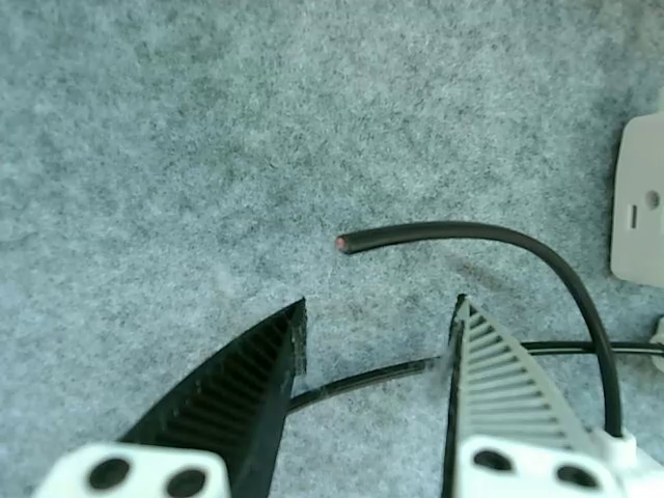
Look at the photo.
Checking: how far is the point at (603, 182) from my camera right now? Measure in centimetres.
It's roughly 14.4 centimetres from the lens.
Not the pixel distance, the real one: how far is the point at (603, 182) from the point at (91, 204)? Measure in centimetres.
Approximately 15.0 centimetres.
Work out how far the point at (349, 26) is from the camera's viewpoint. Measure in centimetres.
13.0 centimetres from the camera.
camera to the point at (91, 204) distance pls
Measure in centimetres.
Somewhere near 12.8 centimetres.
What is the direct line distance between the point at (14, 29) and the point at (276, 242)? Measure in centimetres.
My estimate is 8.7 centimetres.
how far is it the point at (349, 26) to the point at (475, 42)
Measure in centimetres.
About 3.7 centimetres, straight-line.
